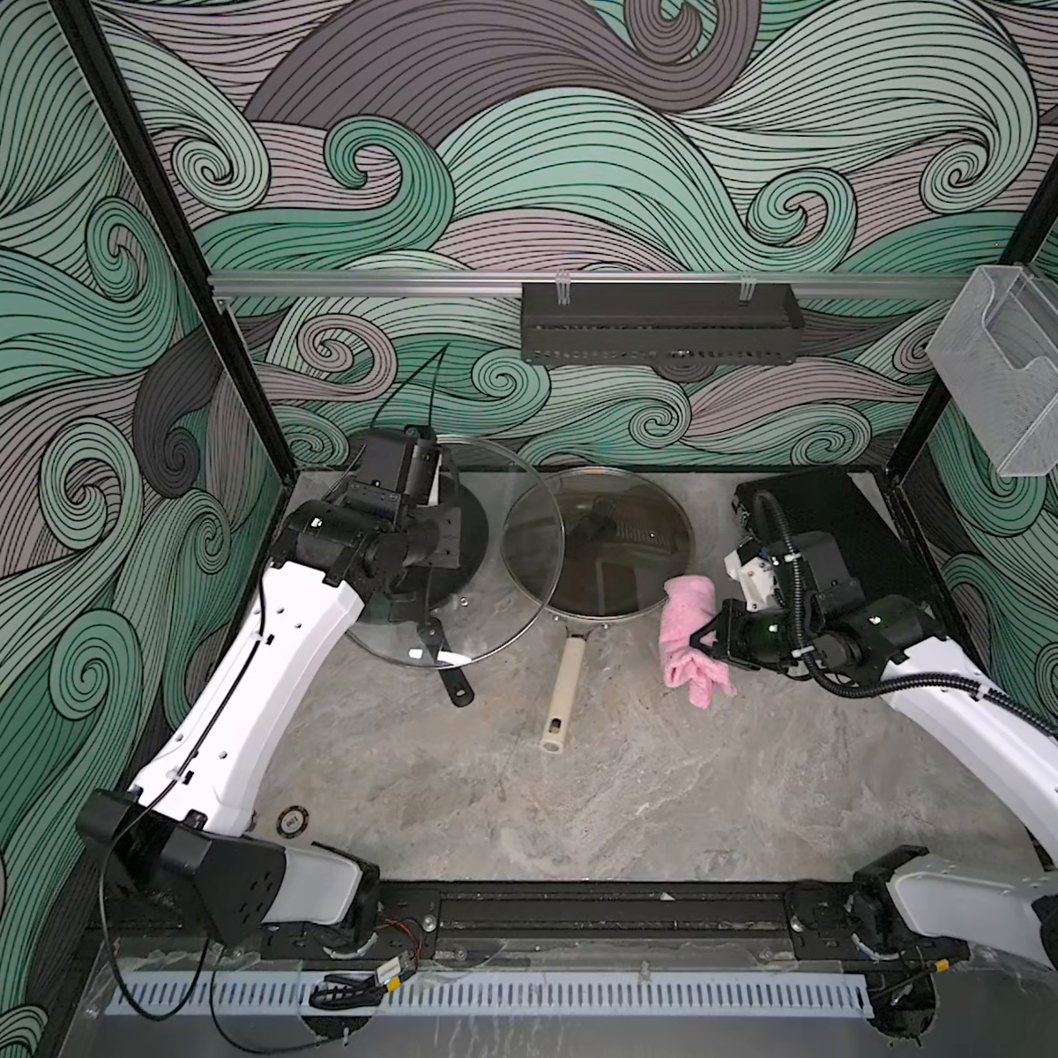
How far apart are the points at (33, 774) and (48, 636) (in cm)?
14.5
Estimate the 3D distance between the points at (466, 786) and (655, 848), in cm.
25.8
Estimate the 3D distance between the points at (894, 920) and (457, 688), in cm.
53.6
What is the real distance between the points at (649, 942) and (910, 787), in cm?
40.1
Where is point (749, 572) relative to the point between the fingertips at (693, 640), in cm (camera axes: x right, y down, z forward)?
5.6, -8.8, -4.7
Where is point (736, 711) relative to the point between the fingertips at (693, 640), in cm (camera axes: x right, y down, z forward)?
8.8, 12.5, 12.8
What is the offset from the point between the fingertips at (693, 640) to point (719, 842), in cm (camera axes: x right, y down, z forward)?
3.7, 25.9, 1.8
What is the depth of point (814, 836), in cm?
81.6
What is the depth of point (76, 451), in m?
0.74
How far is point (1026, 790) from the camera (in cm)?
44.9
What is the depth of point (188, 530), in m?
0.96
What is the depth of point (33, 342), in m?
0.68
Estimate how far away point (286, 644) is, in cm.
44.9
